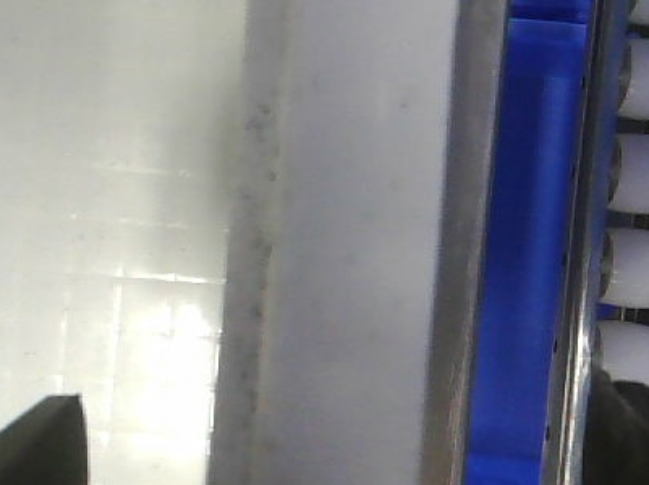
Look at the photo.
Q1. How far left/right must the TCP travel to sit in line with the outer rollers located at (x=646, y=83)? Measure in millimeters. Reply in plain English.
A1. Compared with the fingertips, the outer rollers located at (x=646, y=83) sits off to the side by 115 millimeters right.

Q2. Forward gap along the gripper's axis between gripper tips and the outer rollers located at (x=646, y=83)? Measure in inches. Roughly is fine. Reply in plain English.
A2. For the fingertips to be even with the outer rollers located at (x=646, y=83), the arm must advance 8 inches.

